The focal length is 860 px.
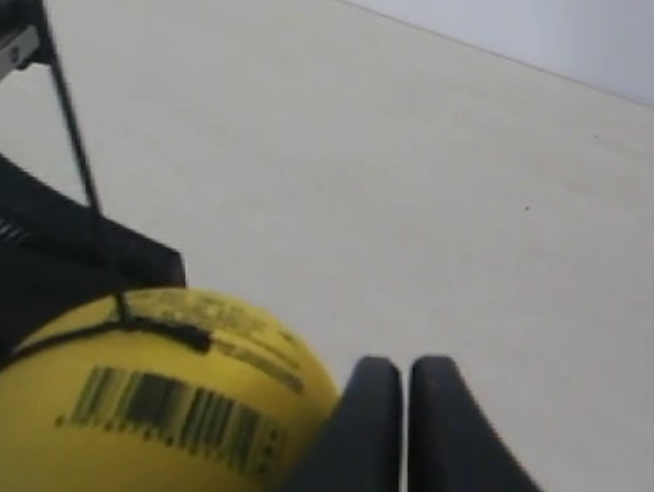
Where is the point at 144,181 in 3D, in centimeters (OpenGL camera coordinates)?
(-10.9, 3.9, -53.1)

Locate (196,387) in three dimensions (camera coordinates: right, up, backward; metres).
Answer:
(-0.016, -0.017, -0.109)

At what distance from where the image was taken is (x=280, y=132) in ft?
1.84

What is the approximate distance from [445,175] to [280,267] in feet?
0.38

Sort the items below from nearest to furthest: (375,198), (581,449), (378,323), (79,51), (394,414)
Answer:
(394,414) < (581,449) < (378,323) < (375,198) < (79,51)

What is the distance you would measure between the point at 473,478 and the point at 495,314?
0.33 m

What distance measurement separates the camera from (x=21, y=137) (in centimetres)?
58.5

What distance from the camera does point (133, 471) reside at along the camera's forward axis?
0.338 feet

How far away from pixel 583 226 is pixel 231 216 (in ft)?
0.64

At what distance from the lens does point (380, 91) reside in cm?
58.8

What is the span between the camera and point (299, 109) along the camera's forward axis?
581mm

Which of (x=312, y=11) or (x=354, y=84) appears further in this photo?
(x=312, y=11)

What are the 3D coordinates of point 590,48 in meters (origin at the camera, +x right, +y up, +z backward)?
(0.172, 0.130, -0.546)

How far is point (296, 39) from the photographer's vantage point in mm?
663

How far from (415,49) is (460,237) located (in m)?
0.22

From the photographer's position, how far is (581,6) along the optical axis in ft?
1.75

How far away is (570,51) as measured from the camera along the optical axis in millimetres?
559

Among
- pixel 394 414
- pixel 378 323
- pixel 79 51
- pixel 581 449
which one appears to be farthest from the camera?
pixel 79 51

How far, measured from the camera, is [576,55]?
557 millimetres

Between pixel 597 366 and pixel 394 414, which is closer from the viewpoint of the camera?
pixel 394 414

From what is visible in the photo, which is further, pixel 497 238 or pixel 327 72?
pixel 327 72

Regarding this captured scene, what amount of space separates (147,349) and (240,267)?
349mm
